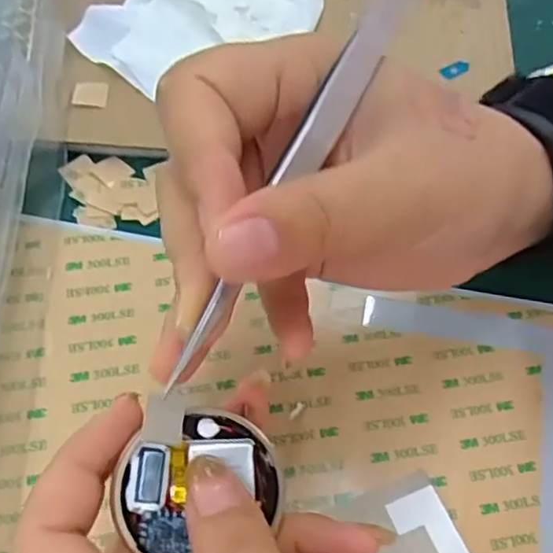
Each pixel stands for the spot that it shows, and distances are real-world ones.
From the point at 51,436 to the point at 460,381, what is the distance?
16.0 centimetres

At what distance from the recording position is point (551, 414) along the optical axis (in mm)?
235

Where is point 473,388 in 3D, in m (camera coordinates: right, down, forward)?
(0.080, 0.046, 0.244)

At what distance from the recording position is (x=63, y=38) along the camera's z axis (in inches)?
13.28

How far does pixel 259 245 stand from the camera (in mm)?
148

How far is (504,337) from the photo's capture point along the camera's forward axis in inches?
10.05

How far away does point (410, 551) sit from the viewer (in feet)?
0.676

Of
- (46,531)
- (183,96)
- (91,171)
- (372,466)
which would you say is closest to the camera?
(46,531)

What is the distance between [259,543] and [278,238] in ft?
0.234

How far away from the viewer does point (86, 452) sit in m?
0.156

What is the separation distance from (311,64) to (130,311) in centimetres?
13.6

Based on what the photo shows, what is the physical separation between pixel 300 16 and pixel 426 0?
7.2 cm

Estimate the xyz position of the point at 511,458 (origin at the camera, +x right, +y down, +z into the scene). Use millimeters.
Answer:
(90, 70, 226)

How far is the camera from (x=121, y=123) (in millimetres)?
311

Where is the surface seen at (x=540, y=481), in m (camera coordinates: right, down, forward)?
(0.100, 0.077, 0.220)

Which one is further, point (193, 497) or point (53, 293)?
point (53, 293)

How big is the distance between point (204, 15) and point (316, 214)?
217 millimetres

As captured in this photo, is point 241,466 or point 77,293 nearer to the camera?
point 241,466

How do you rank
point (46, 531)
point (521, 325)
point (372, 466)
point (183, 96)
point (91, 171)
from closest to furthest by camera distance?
point (46, 531) < point (183, 96) < point (372, 466) < point (521, 325) < point (91, 171)

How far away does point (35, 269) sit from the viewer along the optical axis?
0.280 m

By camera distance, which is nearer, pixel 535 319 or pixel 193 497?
pixel 193 497

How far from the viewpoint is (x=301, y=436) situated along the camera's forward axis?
233 mm

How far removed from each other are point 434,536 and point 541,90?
15.6 centimetres
